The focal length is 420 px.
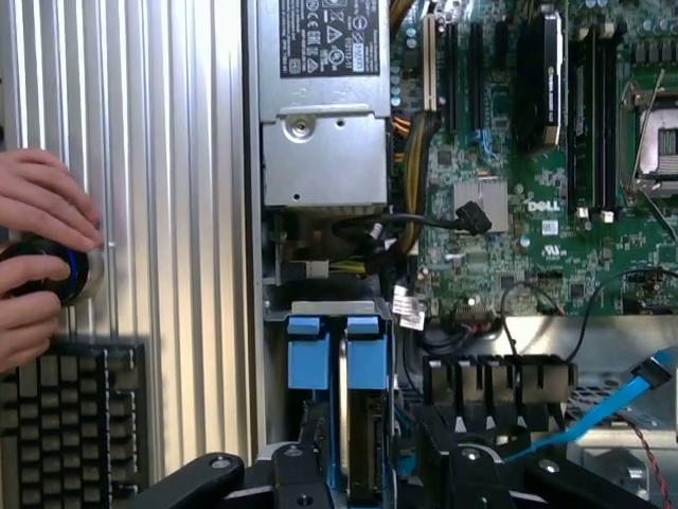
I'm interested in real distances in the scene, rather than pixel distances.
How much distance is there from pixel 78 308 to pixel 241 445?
204 millimetres

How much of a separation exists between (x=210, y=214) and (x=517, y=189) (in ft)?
0.90

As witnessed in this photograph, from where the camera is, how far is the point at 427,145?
0.28 m

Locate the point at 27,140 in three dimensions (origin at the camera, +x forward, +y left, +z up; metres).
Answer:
(0.394, 0.298, 0.114)

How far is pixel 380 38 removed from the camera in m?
0.21

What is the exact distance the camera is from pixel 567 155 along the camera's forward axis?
0.35 meters

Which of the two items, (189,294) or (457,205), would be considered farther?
(189,294)

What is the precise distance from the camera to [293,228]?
254 mm

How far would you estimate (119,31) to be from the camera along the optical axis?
0.39m

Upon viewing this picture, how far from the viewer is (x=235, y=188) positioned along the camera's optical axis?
15.26 inches

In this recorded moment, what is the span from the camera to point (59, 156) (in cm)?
39.4

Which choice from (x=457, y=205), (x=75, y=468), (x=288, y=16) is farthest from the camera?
(x=75, y=468)

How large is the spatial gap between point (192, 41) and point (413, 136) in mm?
248

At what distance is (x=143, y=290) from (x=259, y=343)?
0.764 ft

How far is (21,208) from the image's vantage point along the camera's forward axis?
0.32 meters

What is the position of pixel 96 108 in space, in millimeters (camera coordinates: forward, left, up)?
(391, 229, 143)

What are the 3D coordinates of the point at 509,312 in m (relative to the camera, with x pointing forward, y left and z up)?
(0.355, -0.146, -0.045)

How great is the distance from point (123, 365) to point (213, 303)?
9.3 centimetres

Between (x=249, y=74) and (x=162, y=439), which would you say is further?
(x=162, y=439)

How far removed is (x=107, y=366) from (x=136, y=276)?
85mm

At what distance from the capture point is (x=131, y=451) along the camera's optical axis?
368mm

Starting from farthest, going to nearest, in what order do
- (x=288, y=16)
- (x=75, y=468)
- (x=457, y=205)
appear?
1. (x=75, y=468)
2. (x=457, y=205)
3. (x=288, y=16)

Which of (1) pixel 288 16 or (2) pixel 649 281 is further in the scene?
(2) pixel 649 281
